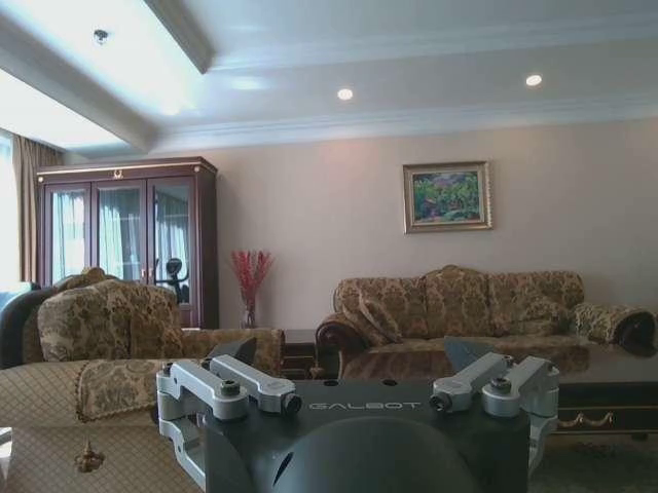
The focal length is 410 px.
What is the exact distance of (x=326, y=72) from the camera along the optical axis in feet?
10.08

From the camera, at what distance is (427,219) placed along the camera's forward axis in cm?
376.9

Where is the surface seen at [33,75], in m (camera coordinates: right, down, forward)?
(-1.962, -1.169, 2.654)

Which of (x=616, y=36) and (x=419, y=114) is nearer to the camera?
(x=616, y=36)

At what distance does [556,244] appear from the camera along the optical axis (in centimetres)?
366.5

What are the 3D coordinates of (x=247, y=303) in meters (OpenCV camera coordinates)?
(-0.749, 0.462, 3.650)

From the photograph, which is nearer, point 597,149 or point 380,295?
point 380,295

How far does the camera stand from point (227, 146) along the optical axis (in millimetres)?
3974

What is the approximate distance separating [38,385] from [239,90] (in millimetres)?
2608

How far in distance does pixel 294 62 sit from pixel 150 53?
979 mm

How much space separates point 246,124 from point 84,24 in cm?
167.0

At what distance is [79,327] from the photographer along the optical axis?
1.59 meters

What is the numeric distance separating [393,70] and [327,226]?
1.47 metres

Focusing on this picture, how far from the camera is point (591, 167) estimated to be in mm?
3691

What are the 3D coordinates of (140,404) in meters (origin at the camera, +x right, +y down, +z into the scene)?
(-0.645, 0.516, 1.366)

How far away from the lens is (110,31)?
247.9cm

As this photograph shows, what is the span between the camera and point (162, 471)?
58.29 inches

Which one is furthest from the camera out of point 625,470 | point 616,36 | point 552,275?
point 552,275

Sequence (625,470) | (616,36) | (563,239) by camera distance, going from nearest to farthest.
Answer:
(625,470) < (616,36) < (563,239)

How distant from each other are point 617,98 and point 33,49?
4.67 m

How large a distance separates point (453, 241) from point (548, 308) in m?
0.98

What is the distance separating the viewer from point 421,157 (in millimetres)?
3822

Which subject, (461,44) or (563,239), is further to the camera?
(563,239)
